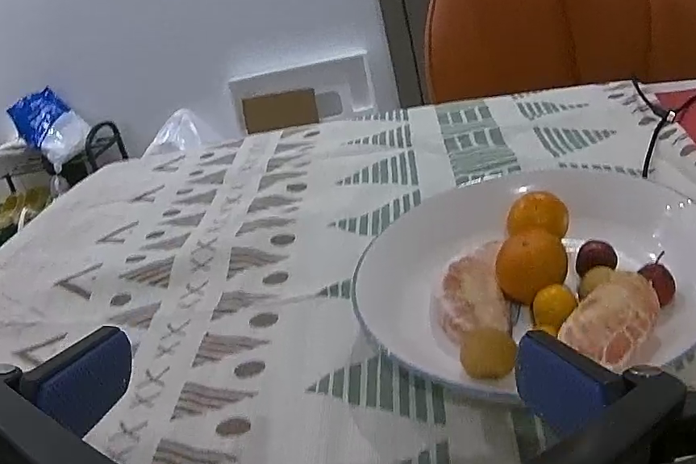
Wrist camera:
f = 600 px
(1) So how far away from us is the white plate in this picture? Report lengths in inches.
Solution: ~12.9 inches.
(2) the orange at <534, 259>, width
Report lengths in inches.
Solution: ~1.7 inches.
